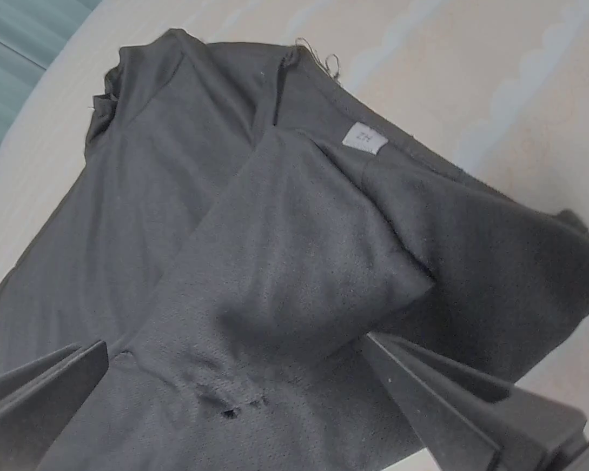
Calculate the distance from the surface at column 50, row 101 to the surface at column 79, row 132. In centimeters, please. 42.7 cm
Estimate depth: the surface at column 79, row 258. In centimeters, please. 20.9 cm
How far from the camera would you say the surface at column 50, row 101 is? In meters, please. 0.497 m
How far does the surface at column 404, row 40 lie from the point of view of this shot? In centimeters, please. 13.9 cm
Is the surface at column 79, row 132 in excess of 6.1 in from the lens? Yes
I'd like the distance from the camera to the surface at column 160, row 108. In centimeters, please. 21.1 cm
